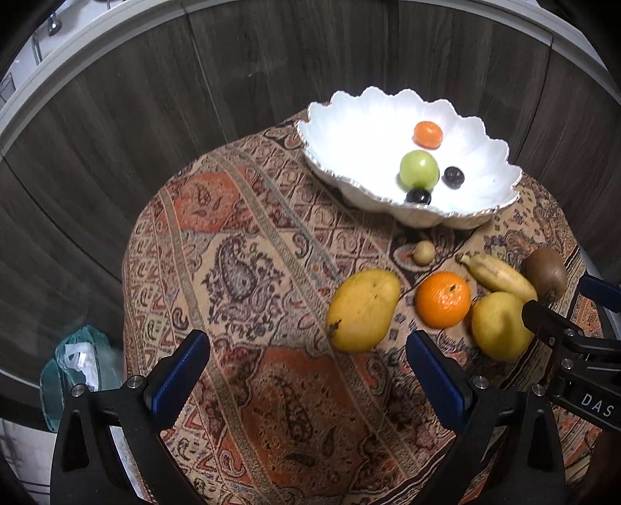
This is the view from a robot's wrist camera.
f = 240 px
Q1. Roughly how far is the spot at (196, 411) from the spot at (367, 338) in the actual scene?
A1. 6.0 inches

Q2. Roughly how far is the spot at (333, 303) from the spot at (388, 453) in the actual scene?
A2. 5.1 inches

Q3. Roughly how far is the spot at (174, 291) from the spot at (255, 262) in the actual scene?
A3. 3.7 inches

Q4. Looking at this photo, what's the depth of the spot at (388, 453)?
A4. 5.1 inches

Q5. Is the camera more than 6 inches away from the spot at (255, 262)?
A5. yes

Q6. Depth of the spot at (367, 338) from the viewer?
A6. 6.1 inches

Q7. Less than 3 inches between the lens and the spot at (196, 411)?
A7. no

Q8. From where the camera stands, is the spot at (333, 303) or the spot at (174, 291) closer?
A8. the spot at (333, 303)

